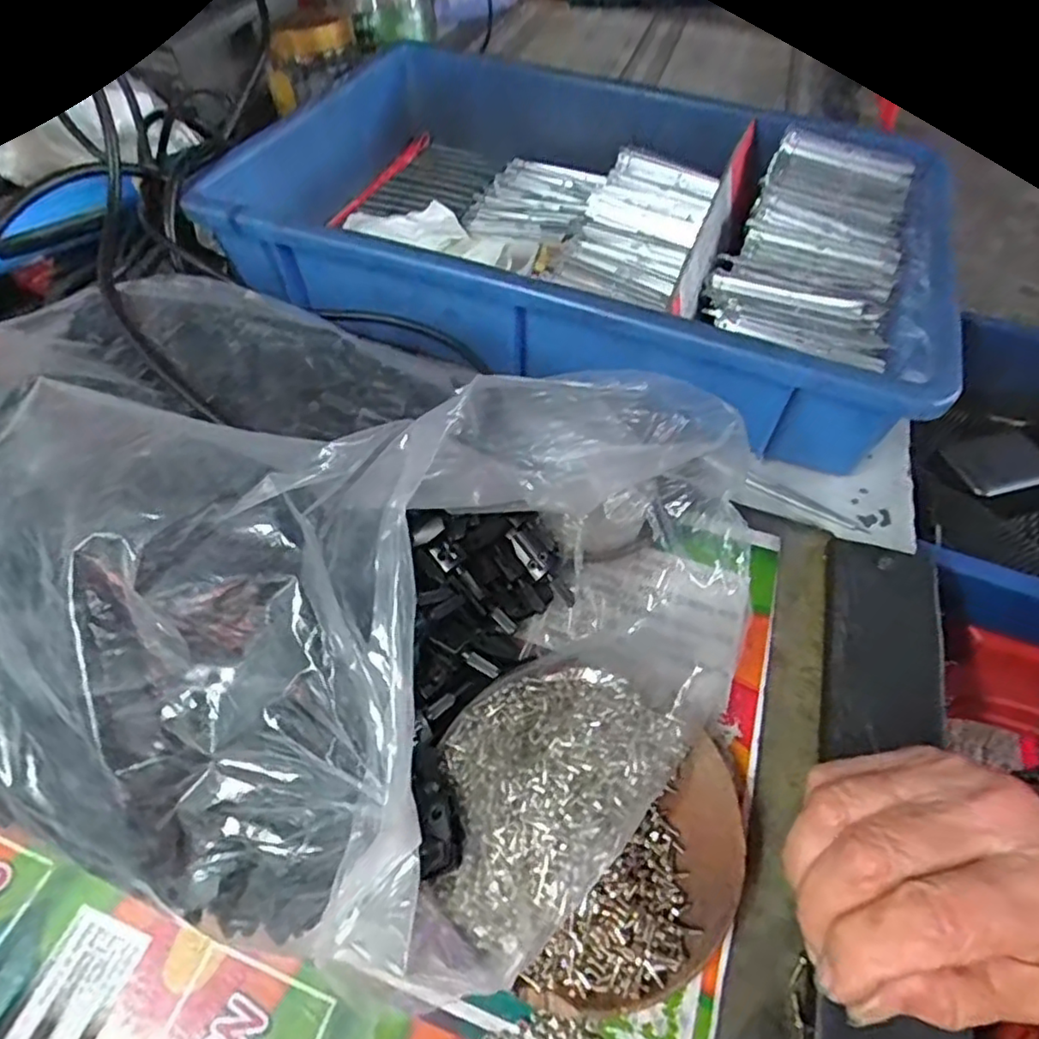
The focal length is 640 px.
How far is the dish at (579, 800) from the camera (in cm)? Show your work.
Edge pixels: (588, 665), (588, 1015)
Physical size: about 12.8 cm
Size in the image = 1015 - 665 = 350 px
Distance from the camera = focal length * physical size / size in the image = 640 * 12.8 / 350 = 23.4 cm
